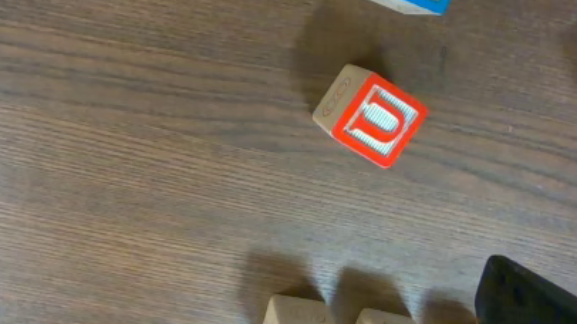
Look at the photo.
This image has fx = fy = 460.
Operator: Depth estimate for point 381,27, please. Roughly is fine. Reply in plain English.
Robot: I'd say 21 centimetres.
Operator: Tell me the distance between the camera and point 185,310. Roughly is fine. Reply in plain English.
Robot: Depth: 24 centimetres.
Operator: Camera distance of point 104,10? Roughly is fine. Reply in plain English.
Robot: Roughly 18 centimetres.
Operator: the depth at point 468,179? Roughly is fine. Reply in plain English.
Robot: It's 24 centimetres away.
Operator: How far away does point 496,27 sit from the point where this was shot? Roughly is fine. Reply in plain English.
Robot: 22 centimetres.
Operator: How far back from the lens is point 414,27? Roughly is fine. Reply in plain English.
Robot: Somewhere near 21 centimetres.
